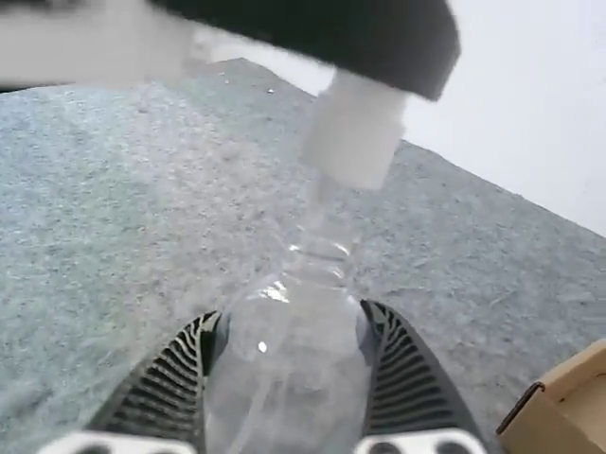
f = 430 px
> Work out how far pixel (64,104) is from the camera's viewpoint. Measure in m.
0.485 metres
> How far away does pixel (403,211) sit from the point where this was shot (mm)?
454 millimetres
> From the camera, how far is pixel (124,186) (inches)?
14.4 inches
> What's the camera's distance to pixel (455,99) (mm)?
549 millimetres
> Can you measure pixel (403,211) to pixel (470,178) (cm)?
13.7 centimetres
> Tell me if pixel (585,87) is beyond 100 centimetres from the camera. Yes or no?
no
